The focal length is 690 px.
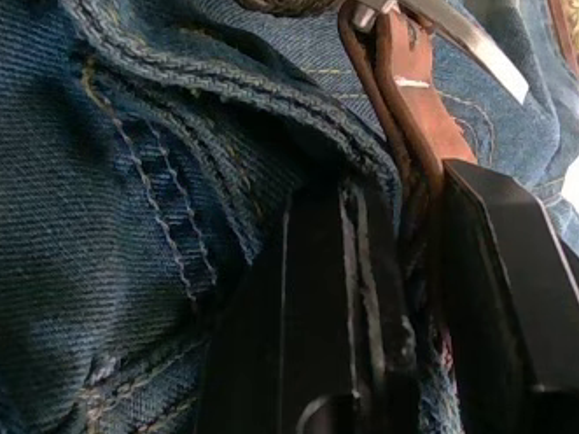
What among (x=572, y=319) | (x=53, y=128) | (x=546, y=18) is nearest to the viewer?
(x=572, y=319)

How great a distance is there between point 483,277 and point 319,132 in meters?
0.03

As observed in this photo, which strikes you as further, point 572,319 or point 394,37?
point 394,37

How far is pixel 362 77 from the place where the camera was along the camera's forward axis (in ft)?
0.32

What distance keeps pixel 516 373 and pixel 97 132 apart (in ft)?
0.20

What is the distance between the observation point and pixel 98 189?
8.9 cm

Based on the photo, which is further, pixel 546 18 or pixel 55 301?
pixel 546 18

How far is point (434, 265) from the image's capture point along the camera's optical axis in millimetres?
88

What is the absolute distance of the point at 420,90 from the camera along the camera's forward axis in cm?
9.8

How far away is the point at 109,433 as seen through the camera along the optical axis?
0.272 ft

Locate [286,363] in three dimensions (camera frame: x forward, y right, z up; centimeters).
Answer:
(6.1, 0.0, -1.3)

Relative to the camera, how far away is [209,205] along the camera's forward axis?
0.09 meters

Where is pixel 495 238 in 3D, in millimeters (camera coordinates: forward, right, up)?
(71, 22, -2)

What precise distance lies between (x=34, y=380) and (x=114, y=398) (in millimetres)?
11

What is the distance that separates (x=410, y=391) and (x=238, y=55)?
0.05 metres

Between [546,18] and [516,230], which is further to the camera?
[546,18]

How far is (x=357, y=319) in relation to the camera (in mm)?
66

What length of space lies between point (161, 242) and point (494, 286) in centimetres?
4.5

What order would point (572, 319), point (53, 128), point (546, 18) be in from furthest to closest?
point (546, 18)
point (53, 128)
point (572, 319)

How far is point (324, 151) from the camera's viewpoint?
92 millimetres

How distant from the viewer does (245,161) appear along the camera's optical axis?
0.09 m

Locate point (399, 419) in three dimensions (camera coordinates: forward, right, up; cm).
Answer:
(6.6, 1.1, -2.0)

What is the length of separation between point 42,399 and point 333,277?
3.5 centimetres
